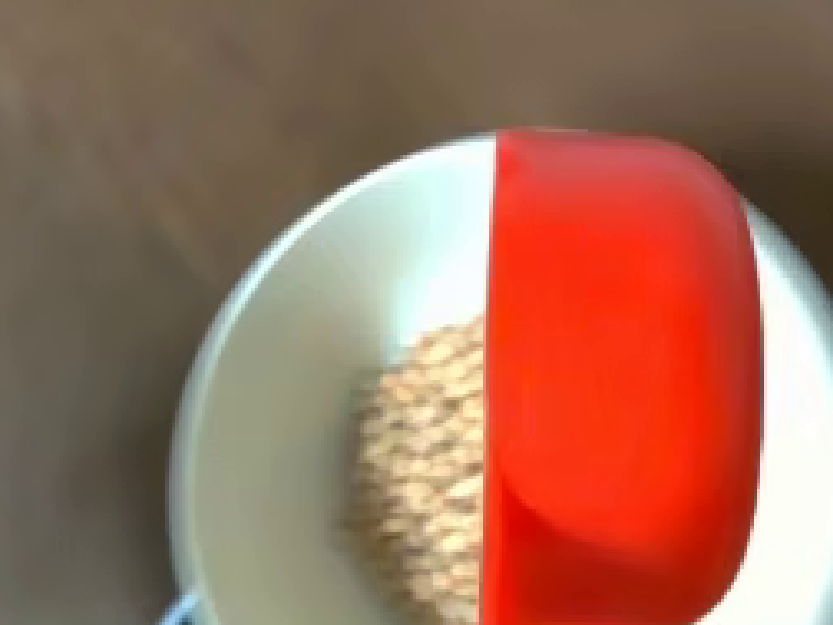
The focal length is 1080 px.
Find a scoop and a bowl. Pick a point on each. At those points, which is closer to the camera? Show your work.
Scoop: pixel (626, 299), depth ≈ 9.8 cm
Bowl: pixel (368, 276), depth ≈ 30.6 cm
Comparison: 9.8 < 30.6
Answer: scoop
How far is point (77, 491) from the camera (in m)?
0.407
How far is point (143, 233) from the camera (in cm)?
41.7
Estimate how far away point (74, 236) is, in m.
0.426
